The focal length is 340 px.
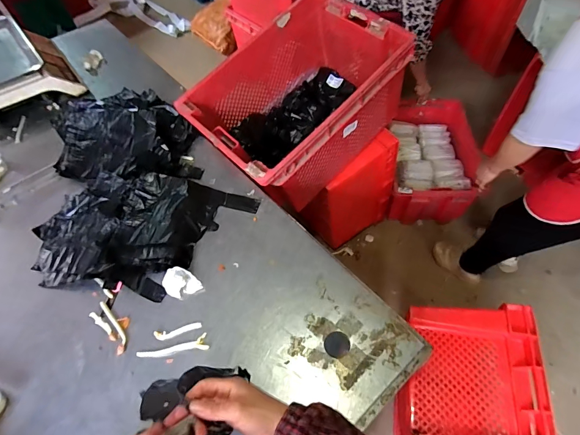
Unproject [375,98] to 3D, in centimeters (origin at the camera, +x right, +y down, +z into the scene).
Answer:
(25.1, -34.4, 99.1)

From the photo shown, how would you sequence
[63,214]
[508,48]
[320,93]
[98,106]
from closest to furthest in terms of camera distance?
[63,214] < [98,106] < [320,93] < [508,48]

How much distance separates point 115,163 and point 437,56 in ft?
7.382

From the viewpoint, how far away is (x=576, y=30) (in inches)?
26.98

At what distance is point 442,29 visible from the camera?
7.313ft

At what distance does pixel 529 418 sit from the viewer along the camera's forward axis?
748mm

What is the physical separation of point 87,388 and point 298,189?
67.9 cm

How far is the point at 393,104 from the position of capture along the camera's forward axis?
1.101 m

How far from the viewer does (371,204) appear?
140.3 cm

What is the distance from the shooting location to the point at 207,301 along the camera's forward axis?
73.1cm

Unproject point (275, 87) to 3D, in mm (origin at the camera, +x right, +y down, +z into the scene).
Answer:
(-48, -457, 1232)

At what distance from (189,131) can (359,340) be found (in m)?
0.710

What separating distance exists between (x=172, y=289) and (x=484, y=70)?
2246 mm

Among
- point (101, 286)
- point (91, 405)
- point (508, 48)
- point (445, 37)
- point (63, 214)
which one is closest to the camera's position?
point (91, 405)

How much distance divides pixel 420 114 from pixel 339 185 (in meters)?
0.810

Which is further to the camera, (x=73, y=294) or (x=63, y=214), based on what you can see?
(x=63, y=214)

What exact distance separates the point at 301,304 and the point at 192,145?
54.3cm

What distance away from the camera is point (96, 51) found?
1174 mm

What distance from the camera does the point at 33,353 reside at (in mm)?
708

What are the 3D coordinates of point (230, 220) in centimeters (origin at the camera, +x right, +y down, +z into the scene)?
(-13.9, 0.8, 83.5)

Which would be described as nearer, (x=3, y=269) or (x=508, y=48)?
(x=3, y=269)

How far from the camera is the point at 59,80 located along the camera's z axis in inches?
39.46

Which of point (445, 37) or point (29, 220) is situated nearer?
point (29, 220)
